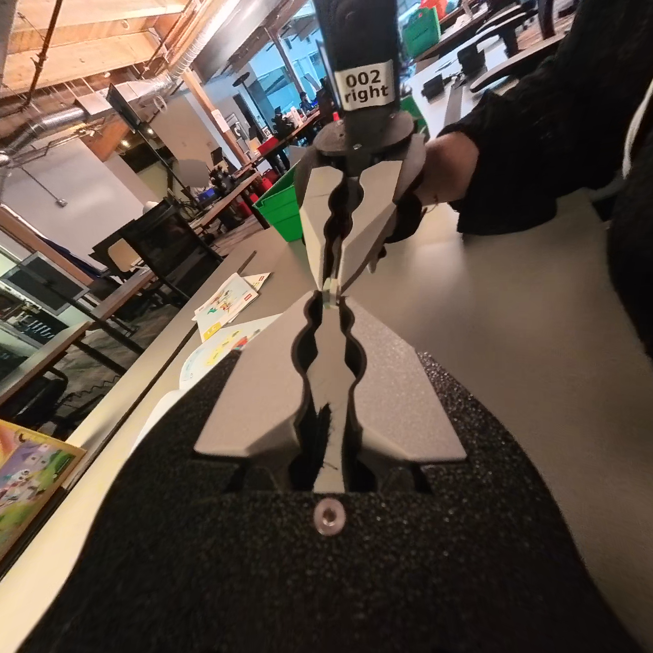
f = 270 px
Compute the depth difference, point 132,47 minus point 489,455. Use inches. Approx. 193.1 inches
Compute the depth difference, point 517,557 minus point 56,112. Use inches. Approx. -165.8 inches
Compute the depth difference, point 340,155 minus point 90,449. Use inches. Approx. -8.7 inches
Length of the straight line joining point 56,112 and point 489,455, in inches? Approx. 269.2 inches
